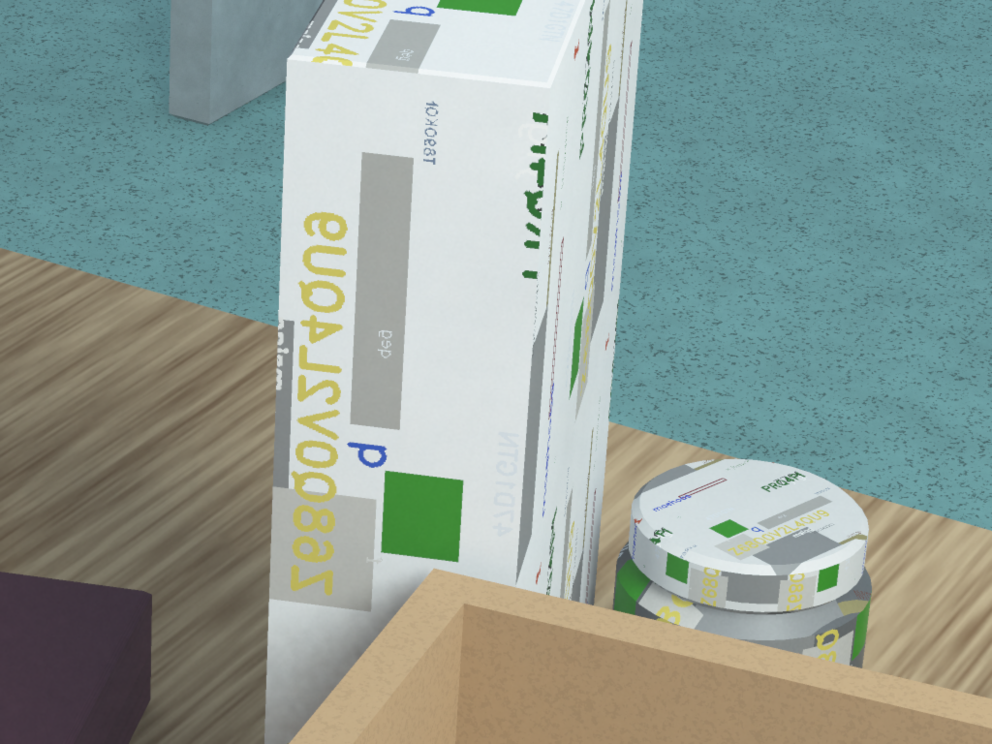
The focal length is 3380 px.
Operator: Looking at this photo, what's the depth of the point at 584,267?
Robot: About 80.2 centimeters.
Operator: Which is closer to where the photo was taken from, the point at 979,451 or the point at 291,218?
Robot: The point at 291,218.
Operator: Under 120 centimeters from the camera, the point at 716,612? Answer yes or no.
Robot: Yes.
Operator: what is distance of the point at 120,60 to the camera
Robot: About 313.5 centimeters.
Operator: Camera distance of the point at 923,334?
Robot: About 269.2 centimeters.
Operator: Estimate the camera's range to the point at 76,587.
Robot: About 97.0 centimeters.
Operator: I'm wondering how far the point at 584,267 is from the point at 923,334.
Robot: About 191.7 centimeters.
